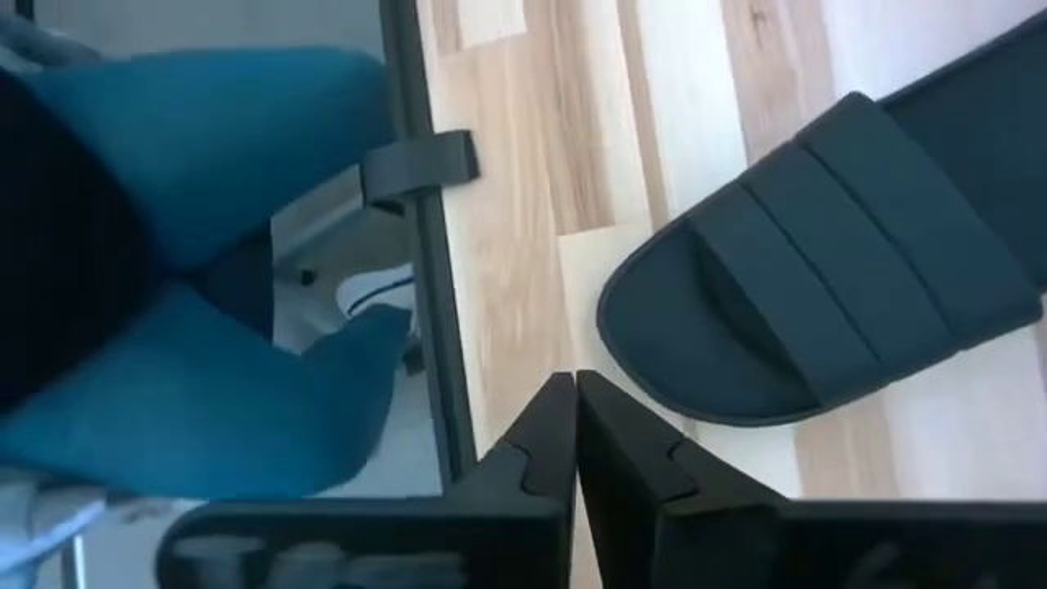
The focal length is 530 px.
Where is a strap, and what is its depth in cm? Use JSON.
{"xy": [984, 293], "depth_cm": 15.5}
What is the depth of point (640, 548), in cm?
6.6
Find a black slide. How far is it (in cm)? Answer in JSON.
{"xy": [853, 267], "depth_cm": 16.6}
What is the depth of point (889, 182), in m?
0.160
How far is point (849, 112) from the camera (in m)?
0.168
